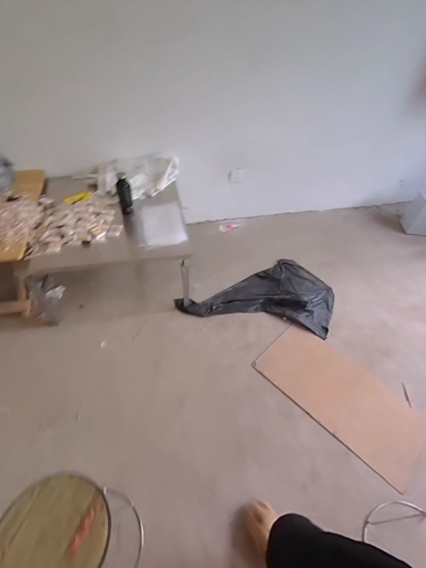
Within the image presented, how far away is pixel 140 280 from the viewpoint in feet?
5.723

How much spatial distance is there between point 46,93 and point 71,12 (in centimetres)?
34.0

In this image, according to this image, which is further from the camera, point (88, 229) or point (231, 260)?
point (231, 260)

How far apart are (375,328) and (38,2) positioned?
6.982ft

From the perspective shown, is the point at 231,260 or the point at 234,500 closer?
the point at 234,500

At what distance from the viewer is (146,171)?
5.398ft

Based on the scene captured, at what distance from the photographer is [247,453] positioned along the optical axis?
125.7 cm

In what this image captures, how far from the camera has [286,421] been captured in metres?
1.322

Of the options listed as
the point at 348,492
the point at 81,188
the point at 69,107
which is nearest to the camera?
the point at 348,492

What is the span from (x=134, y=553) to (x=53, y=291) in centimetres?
121.1

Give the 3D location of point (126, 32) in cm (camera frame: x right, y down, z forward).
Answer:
(-38.3, -110.6, 135.1)

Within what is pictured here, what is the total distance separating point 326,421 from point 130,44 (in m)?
1.911

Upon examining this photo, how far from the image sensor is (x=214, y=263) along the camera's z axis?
6.584 feet

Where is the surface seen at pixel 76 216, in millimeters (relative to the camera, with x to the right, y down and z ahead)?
(-621, -305, 1395)

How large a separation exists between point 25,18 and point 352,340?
206.0 centimetres

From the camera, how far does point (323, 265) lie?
6.438 feet

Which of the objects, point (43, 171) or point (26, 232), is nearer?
point (26, 232)

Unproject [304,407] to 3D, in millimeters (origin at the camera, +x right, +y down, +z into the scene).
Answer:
(418, 568, 1408)

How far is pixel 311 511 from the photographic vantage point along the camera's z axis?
1.122 meters

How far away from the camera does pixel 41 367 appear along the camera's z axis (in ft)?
4.527

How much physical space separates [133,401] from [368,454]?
102.6cm

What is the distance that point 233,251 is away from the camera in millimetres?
2052

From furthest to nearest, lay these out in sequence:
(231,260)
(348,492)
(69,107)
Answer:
(231,260) > (69,107) > (348,492)
